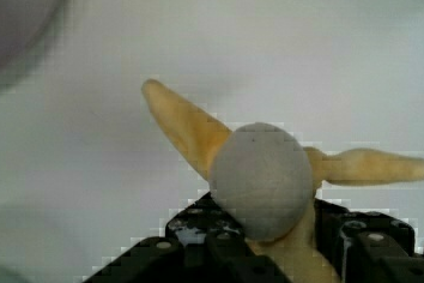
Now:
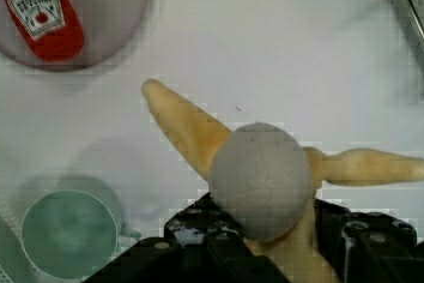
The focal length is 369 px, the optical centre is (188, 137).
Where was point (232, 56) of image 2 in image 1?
out of view
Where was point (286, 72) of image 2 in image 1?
out of view
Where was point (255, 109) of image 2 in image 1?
[346, 29]
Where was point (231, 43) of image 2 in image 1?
out of view
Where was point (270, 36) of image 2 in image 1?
out of view
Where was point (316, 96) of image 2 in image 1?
out of view
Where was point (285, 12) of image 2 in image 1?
out of view
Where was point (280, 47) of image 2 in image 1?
out of view
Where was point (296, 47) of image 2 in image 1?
out of view
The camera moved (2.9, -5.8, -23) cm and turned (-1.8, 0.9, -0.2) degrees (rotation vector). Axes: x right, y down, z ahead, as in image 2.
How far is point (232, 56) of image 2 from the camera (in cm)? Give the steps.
Match in image 1: out of view, so can't triangulate
Estimated depth ≈ 54.1 cm
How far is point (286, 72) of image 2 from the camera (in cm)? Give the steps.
Match in image 1: out of view, so can't triangulate
Estimated depth ≈ 53.7 cm
